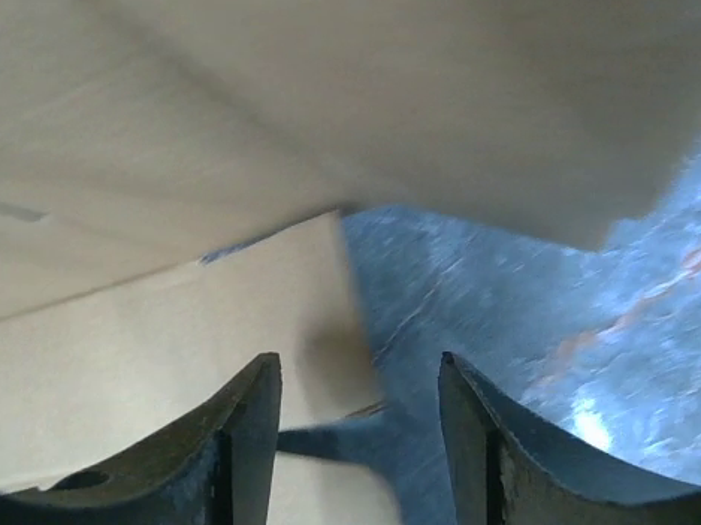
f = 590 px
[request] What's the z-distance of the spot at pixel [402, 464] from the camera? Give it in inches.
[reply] 7.2in, roughly.
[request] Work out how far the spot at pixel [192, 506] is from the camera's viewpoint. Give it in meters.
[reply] Depth: 0.072m.
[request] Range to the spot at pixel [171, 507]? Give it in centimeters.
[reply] I'd say 6.6cm.
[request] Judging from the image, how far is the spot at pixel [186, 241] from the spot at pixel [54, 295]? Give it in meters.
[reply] My estimate is 0.061m.
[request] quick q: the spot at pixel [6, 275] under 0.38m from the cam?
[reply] Yep.
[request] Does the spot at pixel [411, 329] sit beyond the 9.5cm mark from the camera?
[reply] Yep.
